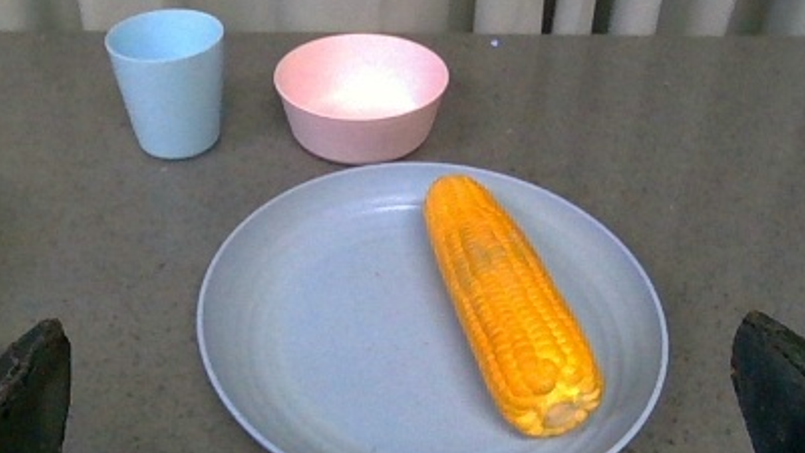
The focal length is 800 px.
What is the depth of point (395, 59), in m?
0.593
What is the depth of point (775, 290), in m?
0.438
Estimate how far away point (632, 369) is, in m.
0.369
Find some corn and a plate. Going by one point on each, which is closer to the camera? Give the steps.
Corn: at (530, 349), depth ≈ 34.0 cm
Plate: at (335, 349), depth ≈ 39.8 cm
Compare the depths: 34.0 < 39.8
Closer: corn
